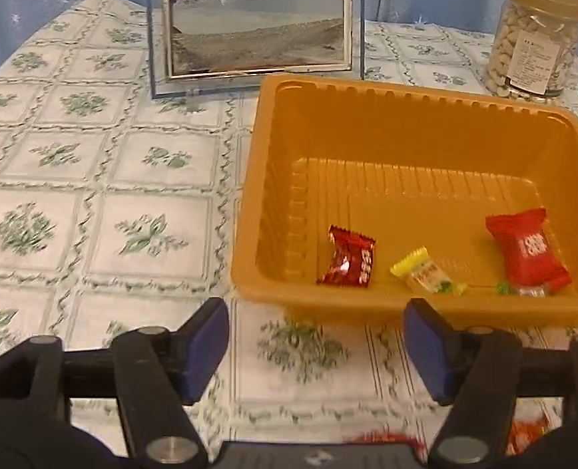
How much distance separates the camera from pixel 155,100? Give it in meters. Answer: 0.460 m
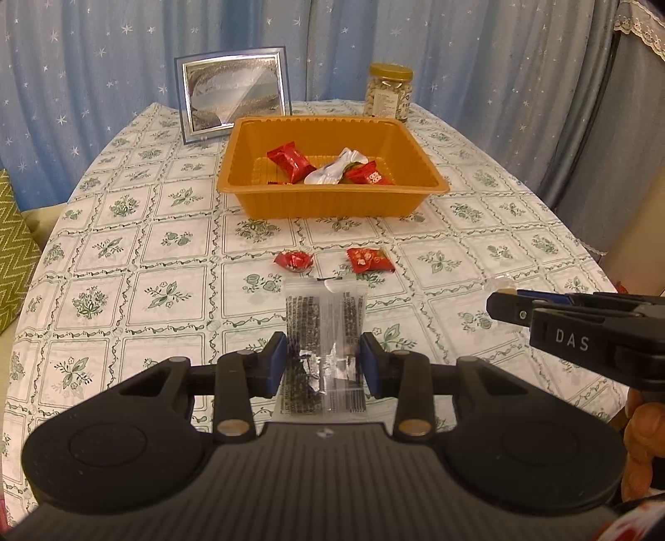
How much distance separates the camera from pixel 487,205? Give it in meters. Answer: 0.440 m
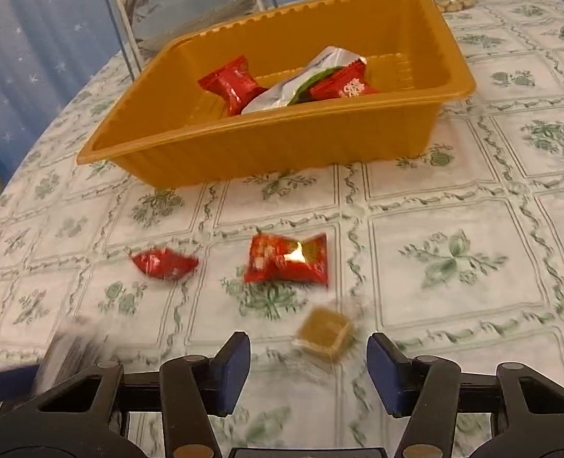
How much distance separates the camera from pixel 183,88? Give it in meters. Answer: 0.374 m
